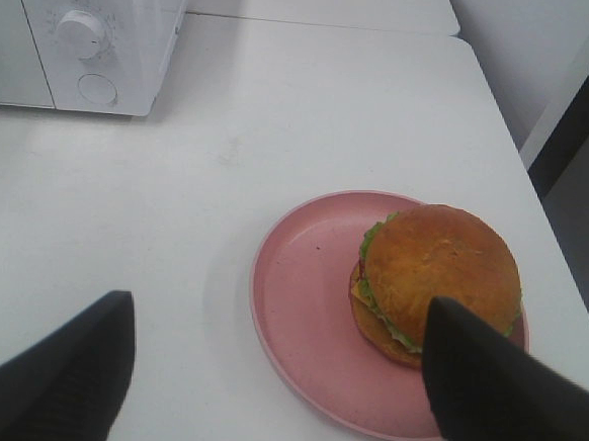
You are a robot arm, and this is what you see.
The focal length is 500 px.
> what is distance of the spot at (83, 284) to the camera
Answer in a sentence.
It's 395 millimetres away.
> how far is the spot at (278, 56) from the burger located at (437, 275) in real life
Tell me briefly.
Estimated: 412 millimetres.
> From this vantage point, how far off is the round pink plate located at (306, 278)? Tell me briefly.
Roughly 406 millimetres.
